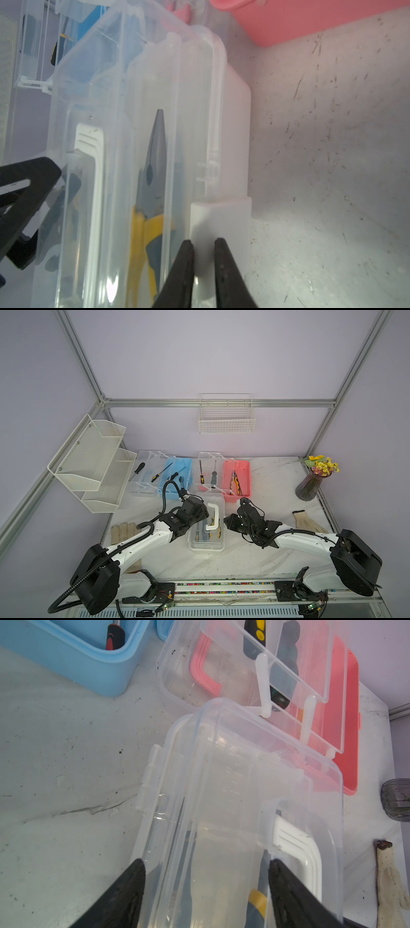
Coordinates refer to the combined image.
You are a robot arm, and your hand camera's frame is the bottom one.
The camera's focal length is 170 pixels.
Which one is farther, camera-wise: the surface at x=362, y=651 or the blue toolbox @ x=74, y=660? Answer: the surface at x=362, y=651
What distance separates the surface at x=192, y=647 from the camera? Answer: about 25.2cm
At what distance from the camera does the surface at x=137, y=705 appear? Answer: about 20.9cm
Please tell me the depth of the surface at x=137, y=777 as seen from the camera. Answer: about 19.7cm
